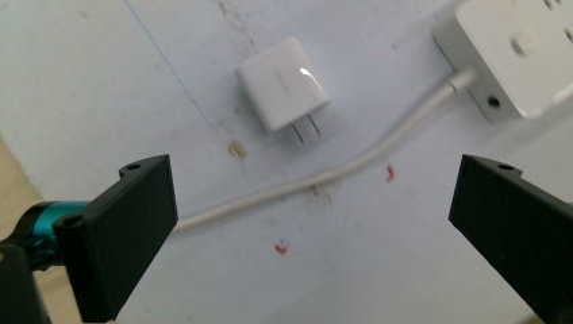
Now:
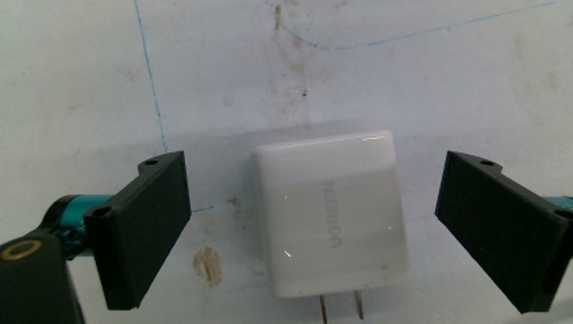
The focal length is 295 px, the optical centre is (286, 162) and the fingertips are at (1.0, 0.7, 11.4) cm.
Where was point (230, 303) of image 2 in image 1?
[256, 163]
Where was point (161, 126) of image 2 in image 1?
[184, 87]
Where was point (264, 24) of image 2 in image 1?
[217, 14]
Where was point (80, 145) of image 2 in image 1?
[146, 114]
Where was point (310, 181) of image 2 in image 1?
[267, 72]
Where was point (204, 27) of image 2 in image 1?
[186, 27]
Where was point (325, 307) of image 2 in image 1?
[297, 131]
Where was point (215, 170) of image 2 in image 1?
[221, 98]
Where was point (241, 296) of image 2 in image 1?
[260, 157]
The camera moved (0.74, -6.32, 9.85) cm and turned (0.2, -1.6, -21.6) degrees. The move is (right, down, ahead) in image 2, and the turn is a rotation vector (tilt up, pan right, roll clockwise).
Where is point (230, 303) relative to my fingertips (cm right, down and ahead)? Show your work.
Same point in image 1: (256, 163)
Lens distortion: small
Corrected for the turn = (256, 163) rotated by (-0.2, 1.6, 21.6) degrees = (266, 154)
Disparity in y = 154 - 303 = -149 px
Pixels from centre = 154 - 162 = -8 px
Depth = (focal length * move down - pixels from centre * move ahead) / disparity = (295 * (-6.32) - (-8) * 9.85) / (-149) = (-1864.4 - (-78.8)) / (-149) = -1785.6 / (-149) = 12.0 cm
Right of the camera = (x - centre x) * depth / focal length = (230 - 286) * 12.0 / 295 = -2.3 cm
Down from the camera = (y - centre y) * depth / focal length = (303 - 162) * 12.0 / 295 = 5.7 cm
Offset = (right, down, depth) - fingertips = (-2.3, 5.7, 12.0) - (1.0, 0.7, 11.4) = (-3.3, 5.0, 0.6) cm
Would closing now pinch that exact spot? no
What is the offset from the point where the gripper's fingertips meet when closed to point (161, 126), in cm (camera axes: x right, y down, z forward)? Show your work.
Same point in image 1: (184, 87)
Lens distortion: small
Corrected for the turn = (184, 87) rotated by (-0.2, 1.6, 21.6) degrees = (227, 58)
Disparity in y = 58 - 126 = -68 px
Pixels from centre = 58 - 162 = -104 px
Depth = (focal length * move down - pixels from centre * move ahead) / disparity = (295 * (-6.32) - (-104) * 9.85) / (-68) = (-1864.4 - (-1024.4)) / (-68) = -840 / (-68) = 12.4 cm
Right of the camera = (x - centre x) * depth / focal length = (161 - 286) * 12.4 / 295 = -5.3 cm
Down from the camera = (y - centre y) * depth / focal length = (126 - 162) * 12.4 / 295 = -1.5 cm
Offset = (right, down, depth) - fingertips = (-5.3, -1.5, 12.4) - (1.0, 0.7, 11.4) = (-6.3, -2.2, 1.0) cm
Would closing now pinch that exact spot? no
